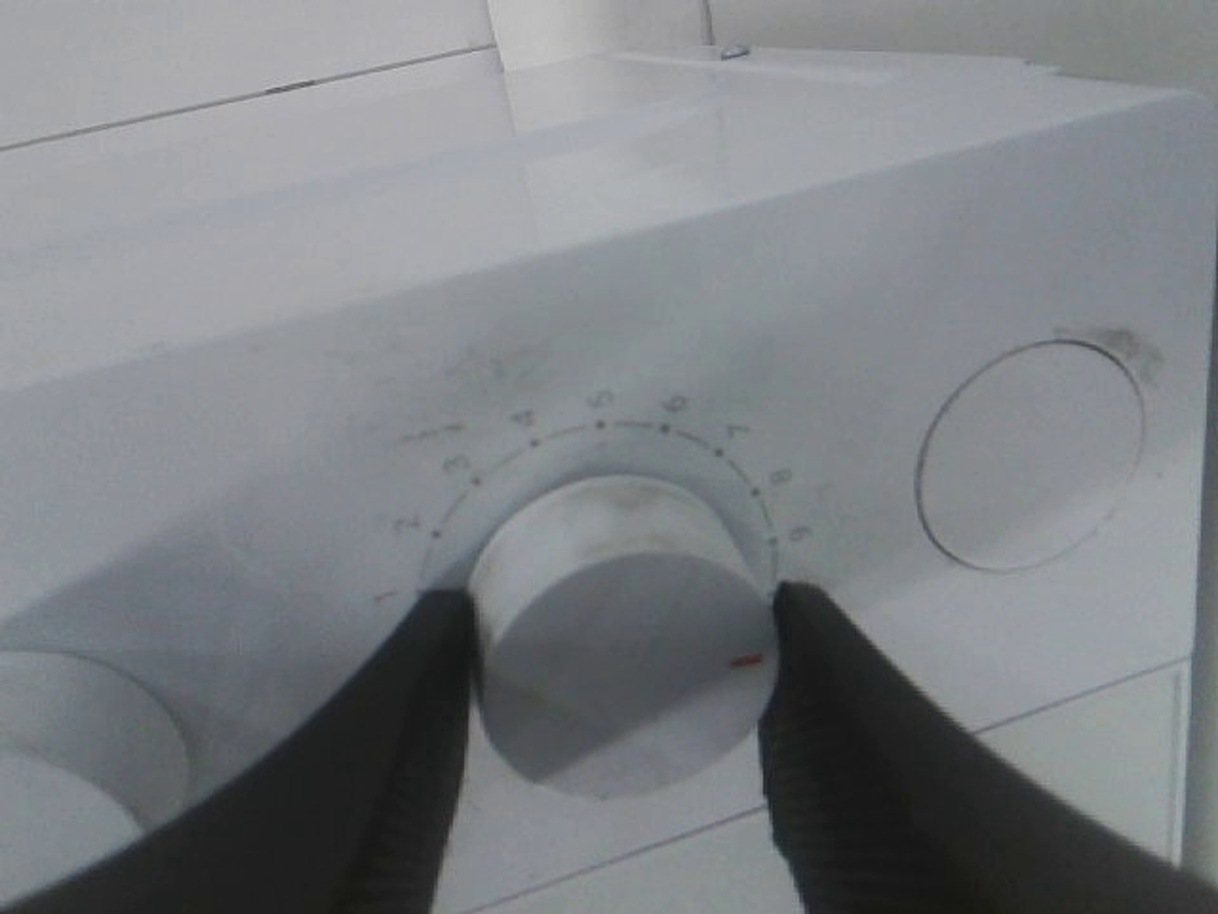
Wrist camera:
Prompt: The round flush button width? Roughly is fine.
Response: 0.04 metres

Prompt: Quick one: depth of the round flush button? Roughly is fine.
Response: 0.13 metres

